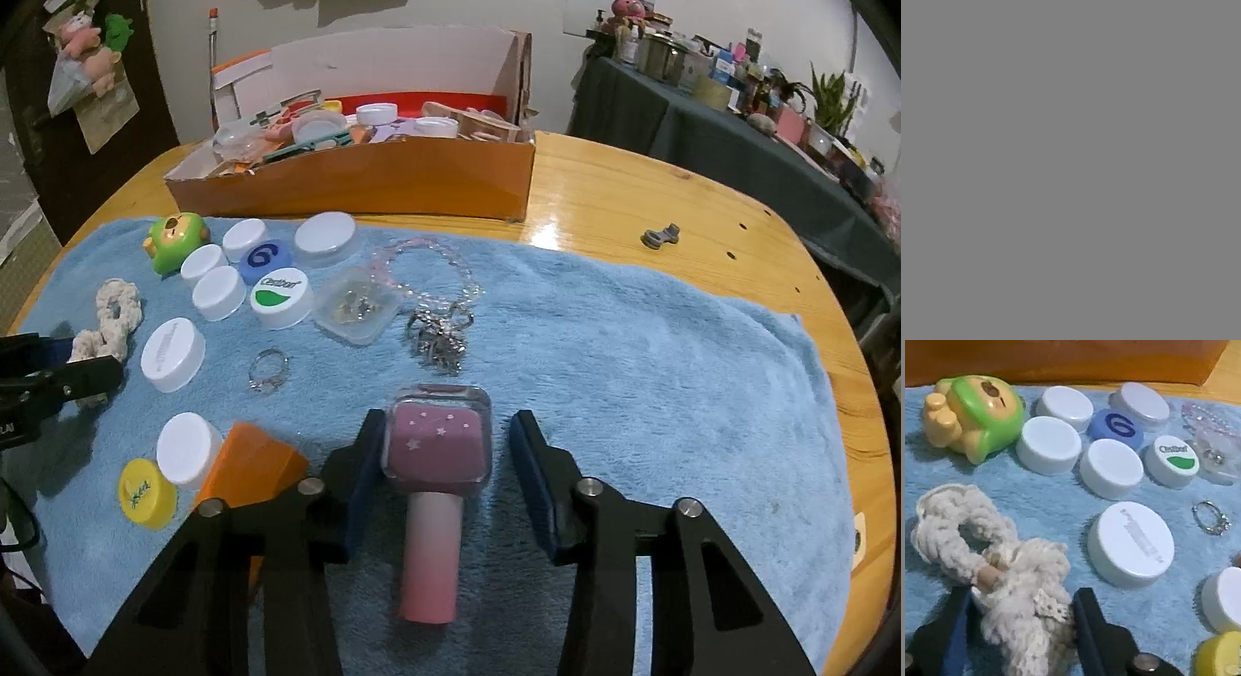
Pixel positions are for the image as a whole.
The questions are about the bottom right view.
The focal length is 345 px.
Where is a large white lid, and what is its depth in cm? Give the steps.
Location: (1131, 544)
Edge pixels: (1102, 512), (1157, 579)
Size in pixels = √((1157 - 1102)² + (579 - 512)²) = 87 px
Physical size ≈ 3.7 cm
Distance from the camera = focal length × physical size / size in pixels = 345 × 3.7 / 87 = 14.7 cm
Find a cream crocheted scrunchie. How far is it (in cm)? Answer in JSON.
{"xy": [999, 575], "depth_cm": 11.4}
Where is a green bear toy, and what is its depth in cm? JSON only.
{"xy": [974, 424], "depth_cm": 14.3}
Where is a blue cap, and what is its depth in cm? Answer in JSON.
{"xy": [1116, 427], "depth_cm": 18.3}
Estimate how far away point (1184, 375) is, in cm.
25.2
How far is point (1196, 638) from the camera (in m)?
0.13
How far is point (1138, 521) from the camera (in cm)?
14.6
